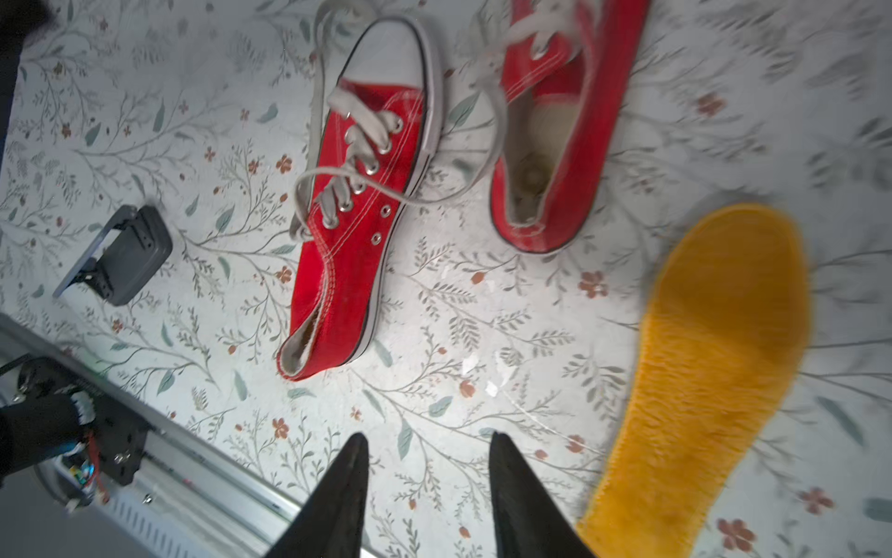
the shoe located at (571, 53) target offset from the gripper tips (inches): right: 3, then up: 4, then forward: 5
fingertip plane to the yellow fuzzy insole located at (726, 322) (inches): 4
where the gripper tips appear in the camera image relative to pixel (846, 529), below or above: above
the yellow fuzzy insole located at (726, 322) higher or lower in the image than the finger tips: higher
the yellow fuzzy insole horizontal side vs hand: right
